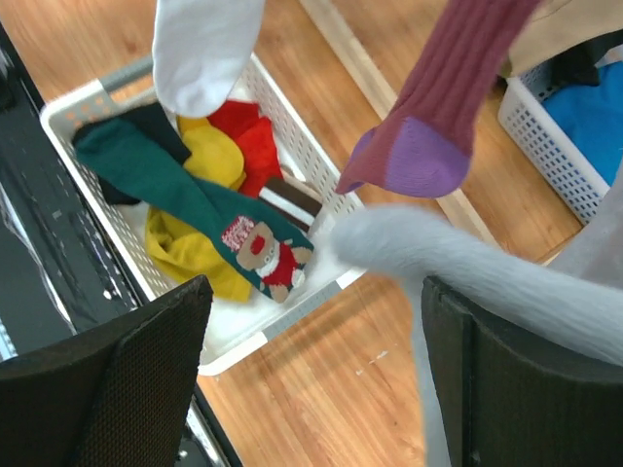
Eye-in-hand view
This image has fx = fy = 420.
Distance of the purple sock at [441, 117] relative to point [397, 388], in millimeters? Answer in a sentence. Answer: The 3D distance between point [397, 388] and the purple sock at [441, 117] comes to 337 millimeters.
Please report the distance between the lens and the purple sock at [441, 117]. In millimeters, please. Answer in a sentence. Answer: From where the picture was taken, the purple sock at [441, 117] is about 192 millimeters away.
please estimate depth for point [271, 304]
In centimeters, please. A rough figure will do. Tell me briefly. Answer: Looking through the camera, point [271, 304] is about 45 centimeters away.
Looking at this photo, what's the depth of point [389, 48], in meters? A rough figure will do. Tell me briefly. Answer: In camera coordinates, point [389, 48] has a depth of 0.54 meters.
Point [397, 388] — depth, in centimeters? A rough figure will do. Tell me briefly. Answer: The z-distance from the camera to point [397, 388] is 44 centimeters.
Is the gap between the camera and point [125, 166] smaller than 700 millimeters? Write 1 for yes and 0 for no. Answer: 1
